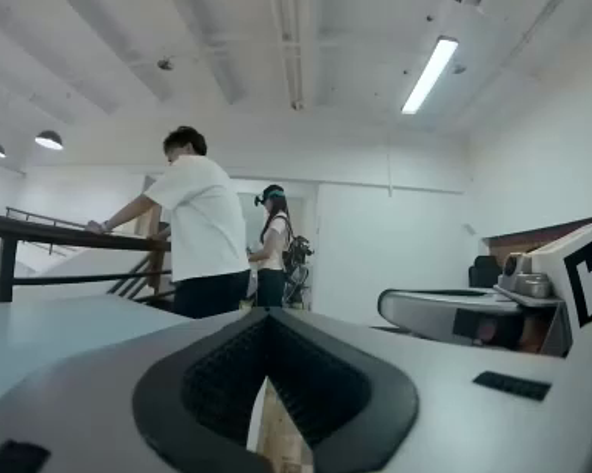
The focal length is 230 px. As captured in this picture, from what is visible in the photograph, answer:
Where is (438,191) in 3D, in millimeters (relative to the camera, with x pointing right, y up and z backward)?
(2223, 616, -3346)

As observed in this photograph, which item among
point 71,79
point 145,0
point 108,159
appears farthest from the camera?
point 108,159

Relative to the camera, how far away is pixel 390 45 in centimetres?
206.2

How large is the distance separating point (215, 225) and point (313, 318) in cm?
102.4

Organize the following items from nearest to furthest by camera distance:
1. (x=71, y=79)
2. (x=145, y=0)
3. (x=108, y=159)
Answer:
(x=145, y=0) → (x=71, y=79) → (x=108, y=159)

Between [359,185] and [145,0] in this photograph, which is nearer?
[145,0]

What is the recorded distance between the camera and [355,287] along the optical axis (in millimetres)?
3358

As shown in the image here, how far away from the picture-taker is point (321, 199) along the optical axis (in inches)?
133.60

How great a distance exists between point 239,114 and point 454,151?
3.610 meters

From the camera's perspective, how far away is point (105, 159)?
3520 millimetres

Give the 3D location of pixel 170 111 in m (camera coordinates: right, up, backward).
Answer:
(-2.290, 2.244, -3.460)

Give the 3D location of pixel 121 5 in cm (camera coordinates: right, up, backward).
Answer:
(-209.7, 275.8, -146.8)

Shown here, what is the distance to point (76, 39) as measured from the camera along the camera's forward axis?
1.683 metres

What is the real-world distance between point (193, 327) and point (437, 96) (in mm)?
3931

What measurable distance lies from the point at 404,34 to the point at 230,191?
263.2cm

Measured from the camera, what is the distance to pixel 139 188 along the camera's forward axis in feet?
11.631

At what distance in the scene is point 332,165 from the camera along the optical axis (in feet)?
10.961

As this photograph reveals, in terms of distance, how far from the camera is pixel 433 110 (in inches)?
120.40

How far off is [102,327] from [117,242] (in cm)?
66.6

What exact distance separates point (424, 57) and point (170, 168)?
3.076m

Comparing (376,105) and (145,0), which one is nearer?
(145,0)

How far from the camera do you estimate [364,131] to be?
3335mm
